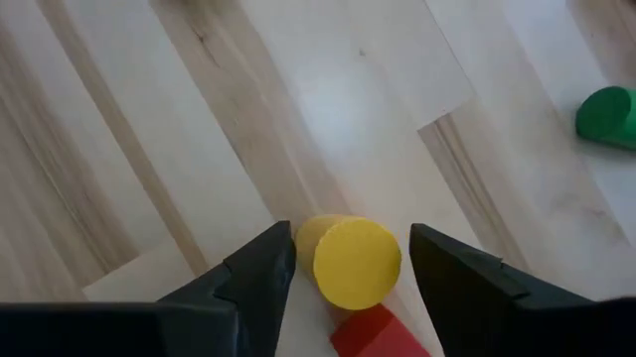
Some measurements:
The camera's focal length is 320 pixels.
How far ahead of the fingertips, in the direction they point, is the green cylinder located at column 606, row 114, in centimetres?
8.1
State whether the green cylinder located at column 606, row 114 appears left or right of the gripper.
right
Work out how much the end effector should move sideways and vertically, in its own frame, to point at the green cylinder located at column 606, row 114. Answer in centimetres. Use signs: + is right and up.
[14.5, 2.8]
